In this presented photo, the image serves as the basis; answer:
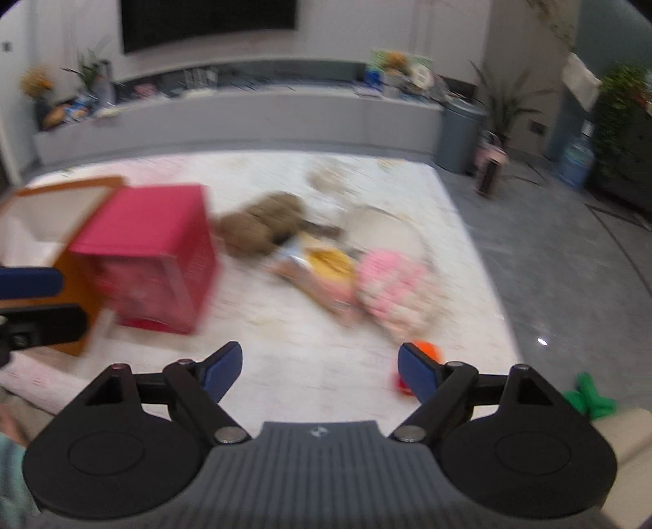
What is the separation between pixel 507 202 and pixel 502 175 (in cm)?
36.0

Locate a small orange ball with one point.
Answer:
(426, 350)

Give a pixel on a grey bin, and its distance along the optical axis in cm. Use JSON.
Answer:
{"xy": [463, 136], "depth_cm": 139.2}

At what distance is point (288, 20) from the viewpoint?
4.145 feet

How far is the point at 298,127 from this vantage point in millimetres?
1630

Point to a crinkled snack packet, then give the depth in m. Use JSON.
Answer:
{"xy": [322, 267], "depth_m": 0.331}

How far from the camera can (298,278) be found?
0.344 m

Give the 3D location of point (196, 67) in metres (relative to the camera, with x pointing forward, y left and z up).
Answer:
(1.507, 0.806, 1.326)

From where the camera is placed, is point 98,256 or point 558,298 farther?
point 558,298

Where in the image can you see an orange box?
[61,212]

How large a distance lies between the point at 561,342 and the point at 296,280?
3.151ft

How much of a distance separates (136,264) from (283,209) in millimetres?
204

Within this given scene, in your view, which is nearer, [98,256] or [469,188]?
[98,256]

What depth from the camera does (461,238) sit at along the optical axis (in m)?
0.451

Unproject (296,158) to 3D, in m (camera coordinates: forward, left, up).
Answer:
(0.610, 0.054, 0.245)

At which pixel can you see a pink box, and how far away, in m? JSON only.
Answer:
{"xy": [150, 252], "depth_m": 0.223}

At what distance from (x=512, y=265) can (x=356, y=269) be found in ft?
3.205

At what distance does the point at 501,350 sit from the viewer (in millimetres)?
308

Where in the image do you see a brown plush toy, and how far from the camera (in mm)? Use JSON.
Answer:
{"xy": [261, 224], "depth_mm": 372}

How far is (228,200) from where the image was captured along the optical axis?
48.6cm

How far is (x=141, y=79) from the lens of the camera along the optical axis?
153.9cm

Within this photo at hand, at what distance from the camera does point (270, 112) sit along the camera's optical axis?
1.558 metres

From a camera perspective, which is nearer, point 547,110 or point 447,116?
point 447,116
